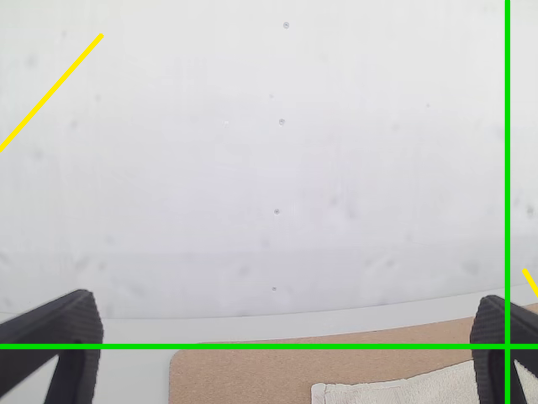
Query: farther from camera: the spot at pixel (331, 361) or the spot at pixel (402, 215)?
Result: The spot at pixel (402, 215) is deeper.
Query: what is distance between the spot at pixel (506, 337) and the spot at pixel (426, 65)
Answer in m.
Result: Somewhere around 0.707 meters.
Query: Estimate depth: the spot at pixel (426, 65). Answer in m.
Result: It's roughly 0.707 meters from the lens.
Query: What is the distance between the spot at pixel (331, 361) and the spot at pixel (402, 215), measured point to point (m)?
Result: 0.418 meters
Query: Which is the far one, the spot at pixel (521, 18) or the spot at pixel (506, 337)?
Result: The spot at pixel (521, 18), I'd say.
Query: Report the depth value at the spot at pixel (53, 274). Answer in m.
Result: It's about 0.737 meters away.
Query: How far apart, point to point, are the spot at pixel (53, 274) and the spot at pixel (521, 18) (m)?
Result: Close to 0.992 meters.
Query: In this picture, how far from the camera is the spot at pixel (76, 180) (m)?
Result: Estimated at 0.687 meters.
